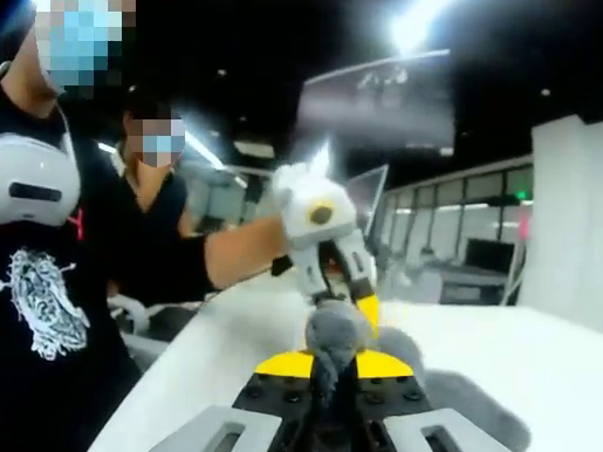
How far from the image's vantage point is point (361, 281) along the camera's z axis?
0.869 ft

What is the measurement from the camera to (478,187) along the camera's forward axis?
3.575 metres

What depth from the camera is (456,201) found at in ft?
13.546

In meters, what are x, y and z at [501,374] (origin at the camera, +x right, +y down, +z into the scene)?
(0.325, 0.244, 0.253)

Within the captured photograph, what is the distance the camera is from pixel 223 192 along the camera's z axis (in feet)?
19.162

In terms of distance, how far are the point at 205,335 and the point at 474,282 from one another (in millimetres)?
2493

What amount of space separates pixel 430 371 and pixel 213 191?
6102 mm

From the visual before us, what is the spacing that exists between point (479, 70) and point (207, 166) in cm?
576.4

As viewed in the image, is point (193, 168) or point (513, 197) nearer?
point (513, 197)

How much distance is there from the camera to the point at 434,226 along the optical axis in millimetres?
4650

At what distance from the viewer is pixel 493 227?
10.238 feet

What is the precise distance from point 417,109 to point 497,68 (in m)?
2.219

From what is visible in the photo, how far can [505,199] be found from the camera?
2926 mm

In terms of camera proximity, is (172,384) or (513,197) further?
(513,197)

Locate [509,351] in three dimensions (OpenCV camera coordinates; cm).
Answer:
(43.1, 26.3, 33.1)

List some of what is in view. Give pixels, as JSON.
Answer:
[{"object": "black printed shirt", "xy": [40, 296]}, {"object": "grey towel", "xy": [340, 337]}]

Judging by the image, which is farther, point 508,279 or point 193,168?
point 193,168

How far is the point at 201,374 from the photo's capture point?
233mm
